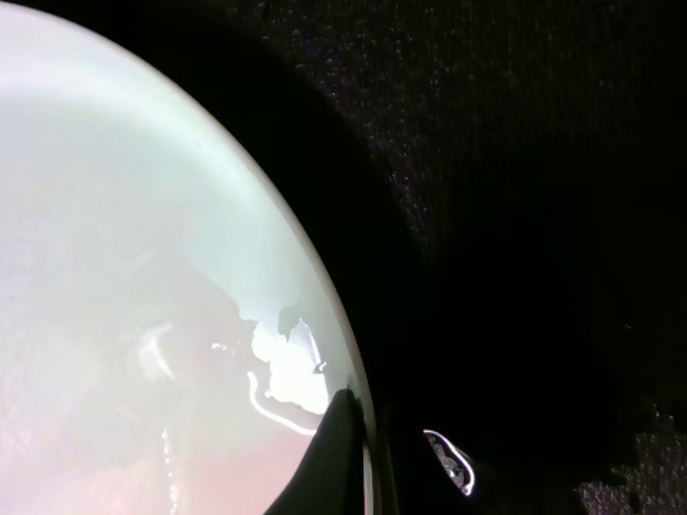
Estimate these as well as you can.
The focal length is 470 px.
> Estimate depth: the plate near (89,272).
12.3 centimetres
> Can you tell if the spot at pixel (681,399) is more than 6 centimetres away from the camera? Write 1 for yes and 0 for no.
1
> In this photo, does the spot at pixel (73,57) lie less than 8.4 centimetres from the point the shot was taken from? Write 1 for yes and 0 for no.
0
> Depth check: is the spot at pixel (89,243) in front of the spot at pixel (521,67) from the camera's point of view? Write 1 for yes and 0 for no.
0
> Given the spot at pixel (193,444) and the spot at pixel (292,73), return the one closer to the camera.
The spot at pixel (292,73)
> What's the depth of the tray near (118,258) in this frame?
12.0 centimetres
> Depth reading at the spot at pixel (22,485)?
14.0 centimetres
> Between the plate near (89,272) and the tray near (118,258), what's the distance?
1.0 centimetres
